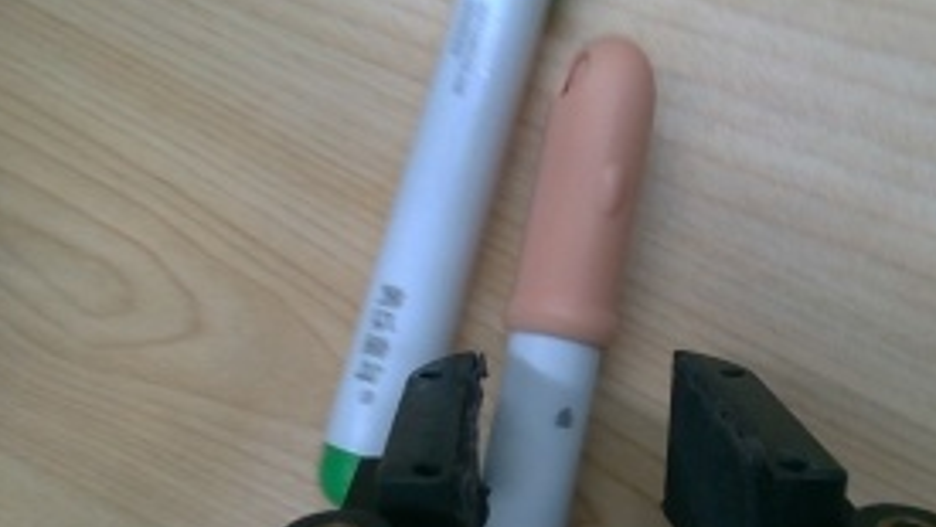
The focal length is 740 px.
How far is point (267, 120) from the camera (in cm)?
13.1
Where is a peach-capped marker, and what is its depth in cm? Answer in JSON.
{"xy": [576, 209], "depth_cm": 11.0}
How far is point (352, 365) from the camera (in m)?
0.112
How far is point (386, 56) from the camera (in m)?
0.129
